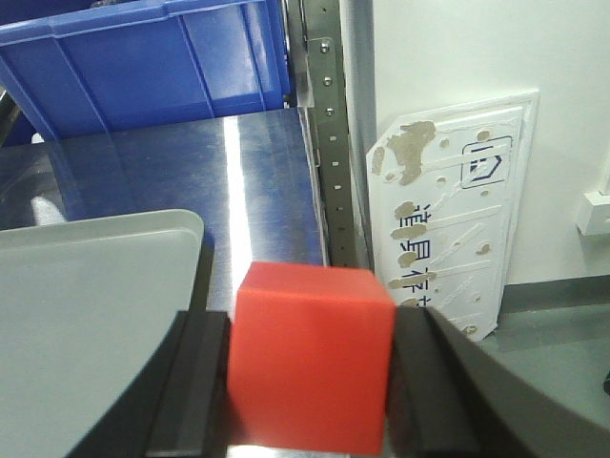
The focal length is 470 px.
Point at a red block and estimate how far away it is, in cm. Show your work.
Position in the image: (315, 326)
Endpoints: (229, 350), (388, 364)
Span in the image = √((388 - 229)² + (364 - 350)²) = 160 px
Actual span ≈ 3.2 cm
Depth = focal length × actual span / span in the image = 470 × 3.2 / 160 = 9.4 cm
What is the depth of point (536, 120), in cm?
88.2
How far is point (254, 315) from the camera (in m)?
0.093
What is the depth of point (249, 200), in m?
0.446
